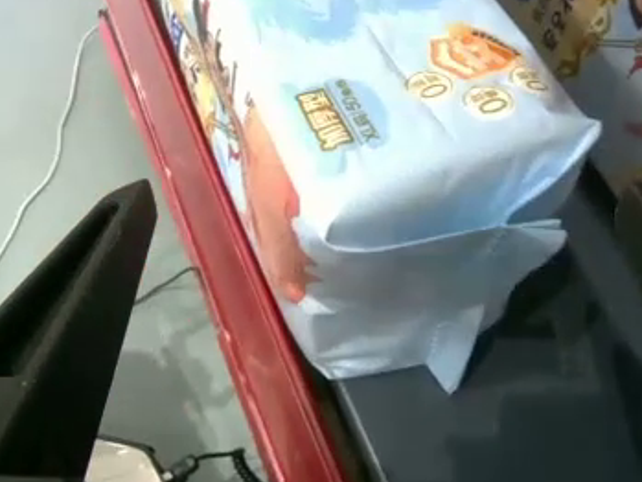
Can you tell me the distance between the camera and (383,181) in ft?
0.402

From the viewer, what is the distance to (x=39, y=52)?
1380 mm

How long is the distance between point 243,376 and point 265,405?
0.060ft

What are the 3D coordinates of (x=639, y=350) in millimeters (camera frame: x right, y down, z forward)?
(112, 39, 210)

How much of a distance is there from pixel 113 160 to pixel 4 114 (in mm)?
291

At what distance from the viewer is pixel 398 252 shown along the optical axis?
0.127 meters

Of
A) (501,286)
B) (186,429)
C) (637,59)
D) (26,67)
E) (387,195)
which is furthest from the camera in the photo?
(26,67)

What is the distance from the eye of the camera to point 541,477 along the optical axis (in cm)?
19.3

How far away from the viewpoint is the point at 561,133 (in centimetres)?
12.6

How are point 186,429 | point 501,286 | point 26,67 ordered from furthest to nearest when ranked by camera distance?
point 26,67 → point 186,429 → point 501,286

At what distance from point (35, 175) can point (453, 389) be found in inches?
49.60

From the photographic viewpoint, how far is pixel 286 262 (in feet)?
0.489

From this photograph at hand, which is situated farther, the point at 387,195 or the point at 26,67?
the point at 26,67

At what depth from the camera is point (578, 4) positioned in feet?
0.701

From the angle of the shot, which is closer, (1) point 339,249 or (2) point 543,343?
(1) point 339,249

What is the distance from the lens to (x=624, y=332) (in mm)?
213

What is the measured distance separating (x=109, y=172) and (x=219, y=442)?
1.942 feet

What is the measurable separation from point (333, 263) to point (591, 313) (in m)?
0.130

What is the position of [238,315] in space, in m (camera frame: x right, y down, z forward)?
(-0.033, 0.030, 0.243)

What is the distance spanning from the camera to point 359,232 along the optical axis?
12.3cm

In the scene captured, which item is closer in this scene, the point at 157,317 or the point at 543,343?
the point at 543,343

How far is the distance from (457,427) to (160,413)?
100.6 centimetres

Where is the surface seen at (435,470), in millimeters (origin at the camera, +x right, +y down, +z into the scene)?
(37, 74, 195)
